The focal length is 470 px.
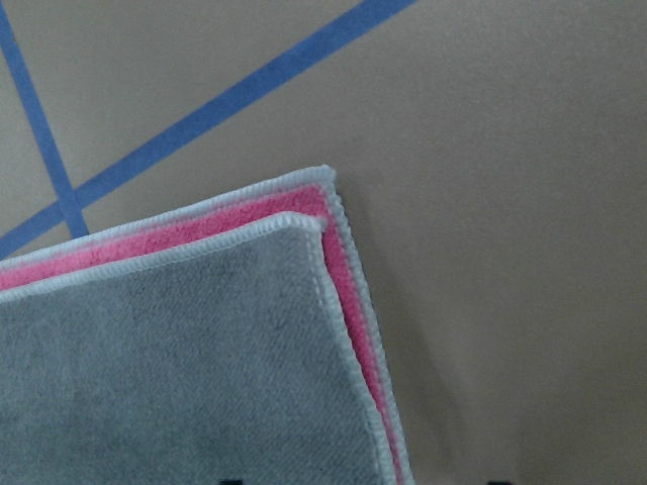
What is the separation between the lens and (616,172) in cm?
13.8

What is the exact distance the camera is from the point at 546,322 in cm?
14.7

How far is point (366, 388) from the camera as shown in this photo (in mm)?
161

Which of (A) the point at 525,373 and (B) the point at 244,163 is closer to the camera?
(A) the point at 525,373

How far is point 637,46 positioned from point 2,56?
264mm

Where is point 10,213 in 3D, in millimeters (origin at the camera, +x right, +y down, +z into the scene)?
(-152, -13, 226)

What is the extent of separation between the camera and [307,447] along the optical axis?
16.8cm

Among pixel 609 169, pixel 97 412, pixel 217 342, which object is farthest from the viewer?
pixel 97 412

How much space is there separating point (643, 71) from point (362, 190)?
9.0cm

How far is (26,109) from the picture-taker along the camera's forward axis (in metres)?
0.220

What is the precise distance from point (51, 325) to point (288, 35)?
16.3cm

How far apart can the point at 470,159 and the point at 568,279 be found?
0.048 metres

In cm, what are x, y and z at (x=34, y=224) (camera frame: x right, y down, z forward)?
(-13.7, -0.8, 22.0)

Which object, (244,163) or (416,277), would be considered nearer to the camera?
(416,277)

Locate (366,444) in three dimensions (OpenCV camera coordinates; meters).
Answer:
(0.015, 0.070, 0.161)

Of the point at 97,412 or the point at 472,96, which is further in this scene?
the point at 97,412

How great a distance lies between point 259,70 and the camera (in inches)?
6.94

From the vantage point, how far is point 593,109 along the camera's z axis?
0.139 meters

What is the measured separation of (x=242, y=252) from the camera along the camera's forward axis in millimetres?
172

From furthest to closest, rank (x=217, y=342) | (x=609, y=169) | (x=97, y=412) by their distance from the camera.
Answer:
(x=97, y=412) > (x=217, y=342) > (x=609, y=169)

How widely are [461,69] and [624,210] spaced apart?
6.6 centimetres

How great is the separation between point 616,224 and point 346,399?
0.336 ft

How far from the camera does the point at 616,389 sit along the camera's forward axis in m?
0.141
